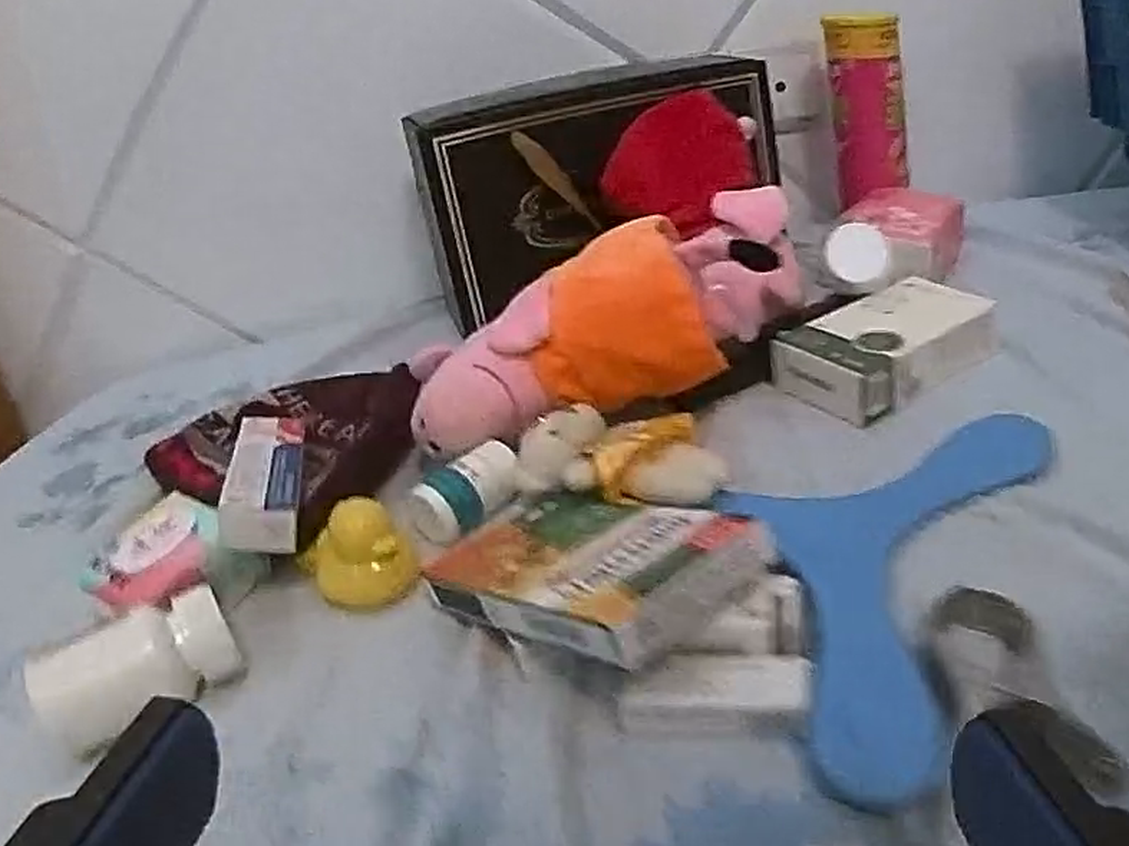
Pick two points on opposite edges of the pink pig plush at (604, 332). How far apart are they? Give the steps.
Physical size ≈ 8.6 cm
Edges: (579, 254), (627, 403)
Size in pixels = √((627 − 579)² + (403 − 254)²) = 157 px
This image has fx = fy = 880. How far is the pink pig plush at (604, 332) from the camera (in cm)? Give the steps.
Depth = focal length × physical size / size in pixels = 880 × 8.6 / 157 = 48.2 cm
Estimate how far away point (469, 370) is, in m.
0.487
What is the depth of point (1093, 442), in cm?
42.4
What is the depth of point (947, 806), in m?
0.266
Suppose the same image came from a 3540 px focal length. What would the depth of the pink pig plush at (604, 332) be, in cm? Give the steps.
Depth = focal length × physical size / size in pixels = 3540 × 8.6 / 157 = 193.9 cm
